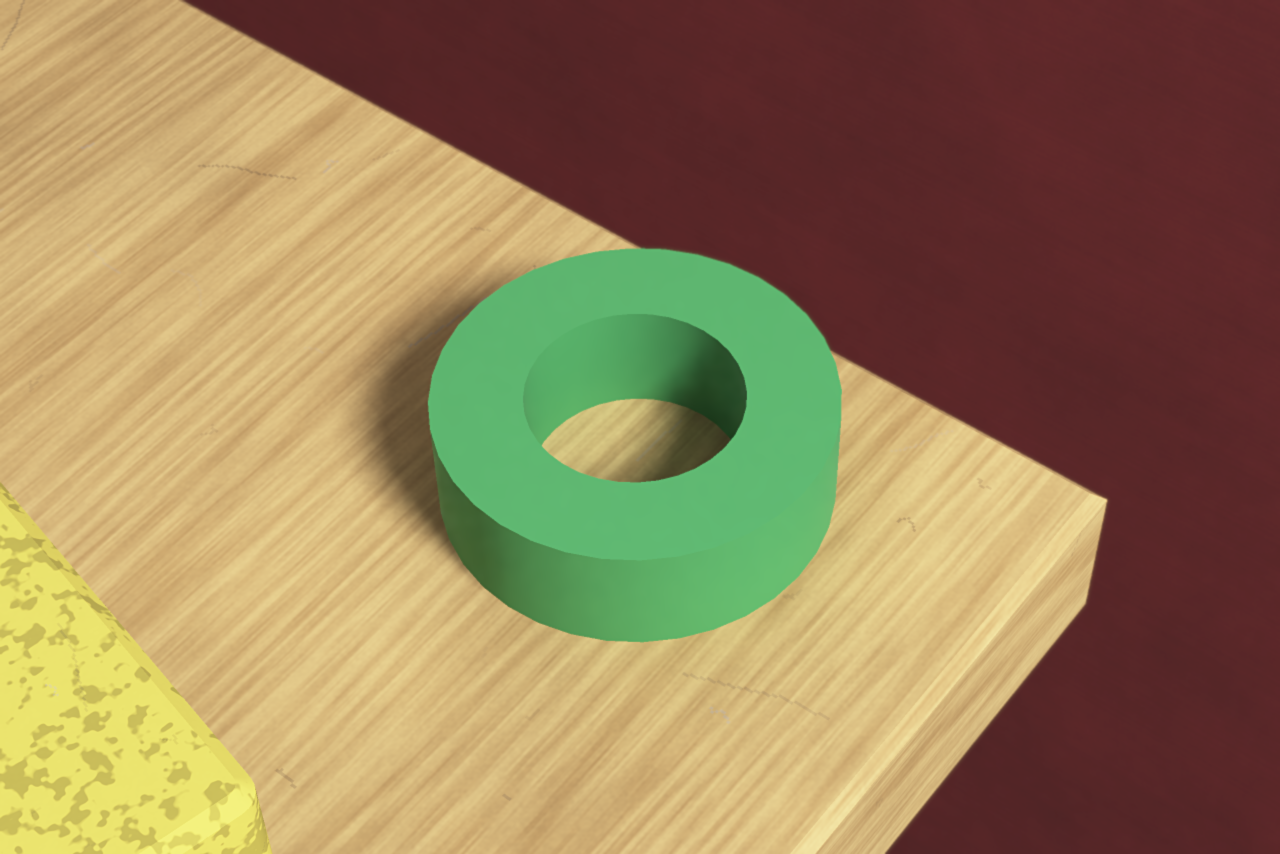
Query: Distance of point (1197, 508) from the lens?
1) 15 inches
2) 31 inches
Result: 2
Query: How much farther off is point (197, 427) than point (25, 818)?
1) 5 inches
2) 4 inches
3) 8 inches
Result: 2
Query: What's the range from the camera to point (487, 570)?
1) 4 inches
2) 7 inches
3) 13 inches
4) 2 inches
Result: 3
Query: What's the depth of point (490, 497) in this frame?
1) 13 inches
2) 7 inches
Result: 1
